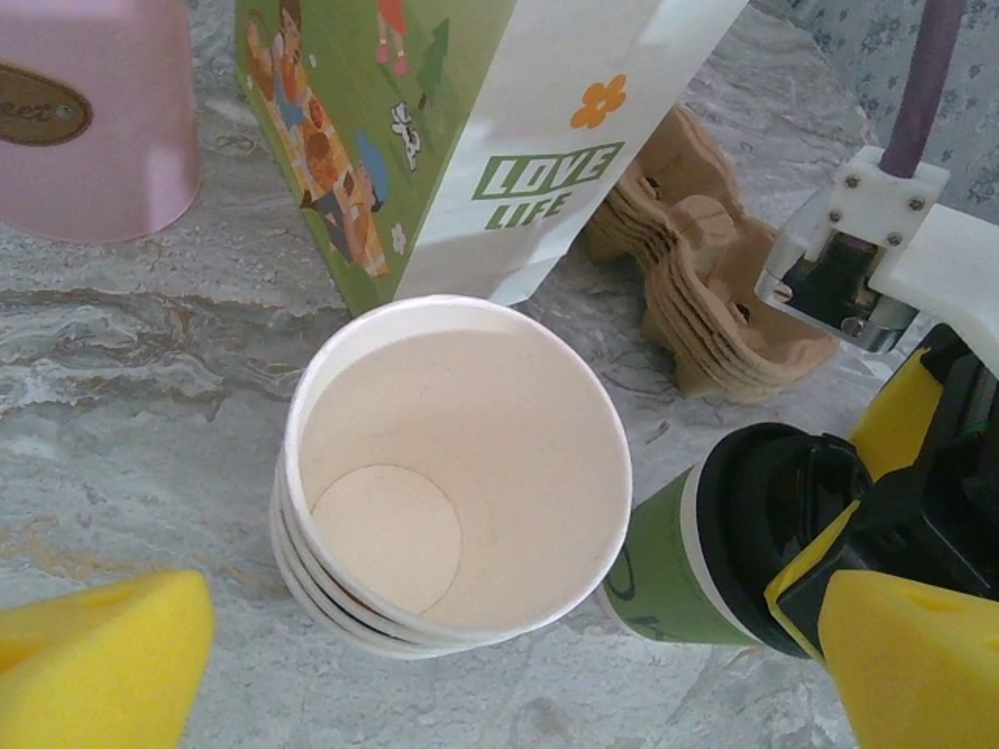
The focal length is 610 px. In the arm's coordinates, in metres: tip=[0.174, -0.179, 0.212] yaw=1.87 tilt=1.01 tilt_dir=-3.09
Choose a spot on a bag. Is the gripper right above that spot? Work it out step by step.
Bag: pixel (448, 136)
Where the gripper would land: (439, 637)
Offset right in the image ~ -0.005 m
Offset up in the image ~ 0.165 m
Image right, in the arm's axes = (cos(yaw), sin(yaw)) = (cos(1.87), sin(1.87)) = (-0.295, 0.956)
Image up, in the arm's axes = (-sin(yaw), cos(yaw)) = (-0.956, -0.295)
Move = offset right * image right + offset up * image up = -0.005 * (-0.295, 0.956) + 0.165 * (-0.956, -0.295) = (-0.156, -0.053) m
Goal = tip + move = (0.174, -0.179) + (-0.156, -0.053) = (0.018, -0.232) m
Length of the move = sqrt((-0.156)**2 + (-0.053)**2) = 0.165 m
Lined up (within 0.02 m)? 0.165 >= 0.02, so no
